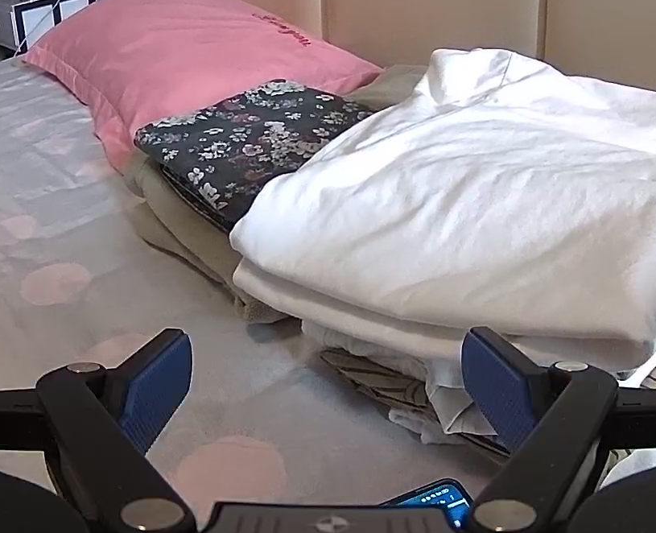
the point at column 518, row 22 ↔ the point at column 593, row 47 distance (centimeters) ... 12.9
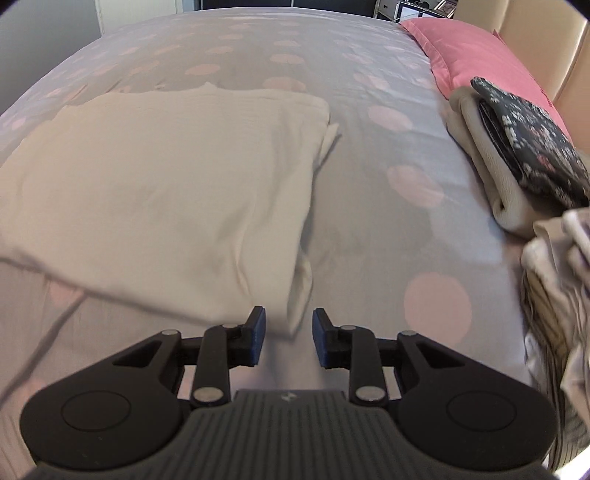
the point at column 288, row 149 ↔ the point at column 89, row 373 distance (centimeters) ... 28.1
